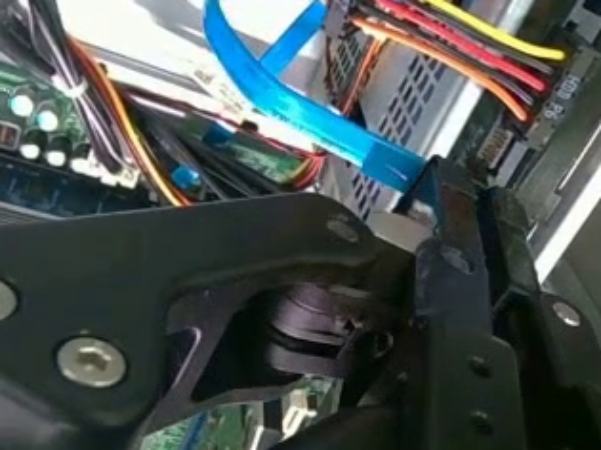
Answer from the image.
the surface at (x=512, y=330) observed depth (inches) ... 4.8
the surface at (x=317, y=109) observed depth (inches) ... 6.5
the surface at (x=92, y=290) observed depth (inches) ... 3.4
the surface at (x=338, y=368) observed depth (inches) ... 4.7
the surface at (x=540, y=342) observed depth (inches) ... 4.5
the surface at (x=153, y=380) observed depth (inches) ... 3.1
